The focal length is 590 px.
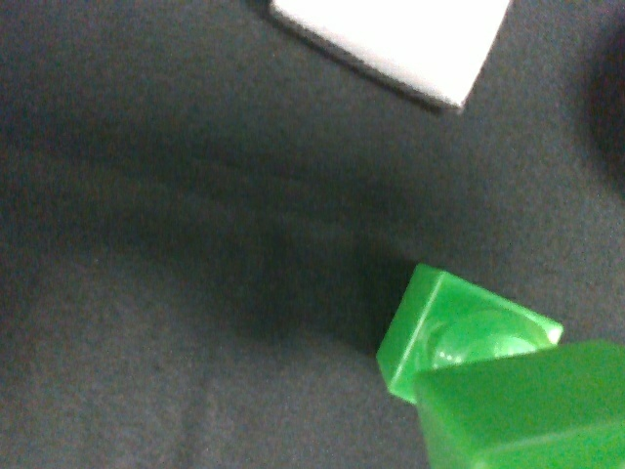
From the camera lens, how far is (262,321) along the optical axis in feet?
0.578

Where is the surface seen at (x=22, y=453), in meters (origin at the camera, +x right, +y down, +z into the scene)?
(-0.086, 0.065, 0.178)

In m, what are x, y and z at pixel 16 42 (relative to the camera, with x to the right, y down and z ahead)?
(-0.088, -0.057, 0.177)

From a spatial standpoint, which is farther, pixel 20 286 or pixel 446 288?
pixel 20 286

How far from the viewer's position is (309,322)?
176 mm

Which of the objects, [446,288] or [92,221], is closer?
[446,288]

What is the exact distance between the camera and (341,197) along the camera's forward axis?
0.176 metres

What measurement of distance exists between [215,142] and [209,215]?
22mm

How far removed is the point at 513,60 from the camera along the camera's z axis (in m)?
0.174

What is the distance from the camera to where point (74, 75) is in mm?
176

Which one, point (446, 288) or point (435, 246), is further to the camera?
point (435, 246)

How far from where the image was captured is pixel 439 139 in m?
0.175

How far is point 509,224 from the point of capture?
175 millimetres

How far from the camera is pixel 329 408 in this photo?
17.6 cm

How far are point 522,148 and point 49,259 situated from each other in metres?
0.143

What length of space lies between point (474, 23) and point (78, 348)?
0.143 m

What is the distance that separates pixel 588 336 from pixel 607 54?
0.082 m

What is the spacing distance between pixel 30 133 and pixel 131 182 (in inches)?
1.29

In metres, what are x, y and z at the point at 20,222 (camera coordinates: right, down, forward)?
(-0.087, -0.004, 0.177)

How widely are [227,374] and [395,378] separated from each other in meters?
0.059

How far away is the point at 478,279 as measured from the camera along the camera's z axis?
0.175m
